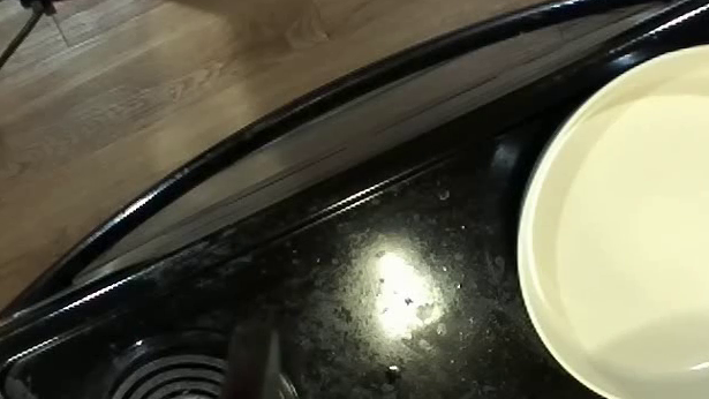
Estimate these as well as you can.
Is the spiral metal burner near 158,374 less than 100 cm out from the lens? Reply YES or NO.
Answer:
YES
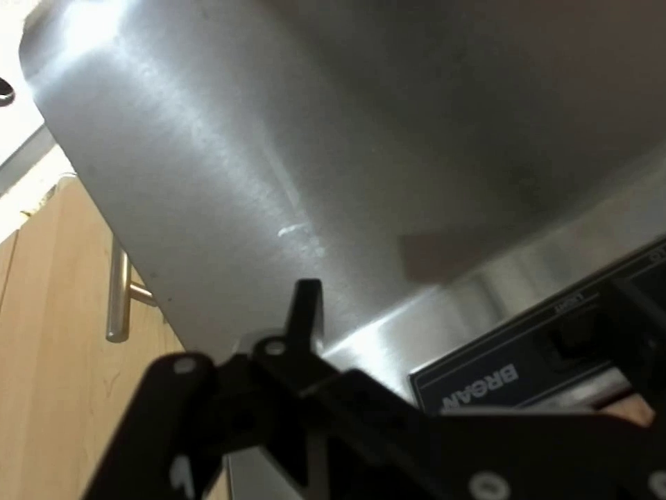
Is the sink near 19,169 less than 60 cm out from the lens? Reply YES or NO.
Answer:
NO
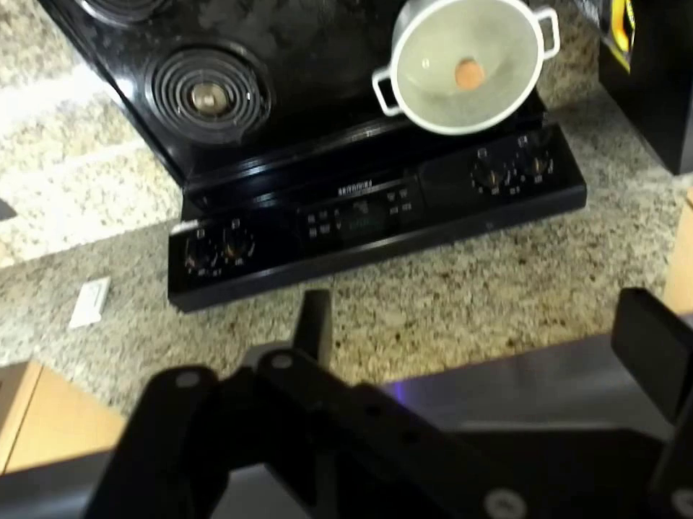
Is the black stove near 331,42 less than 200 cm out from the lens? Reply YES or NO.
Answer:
YES
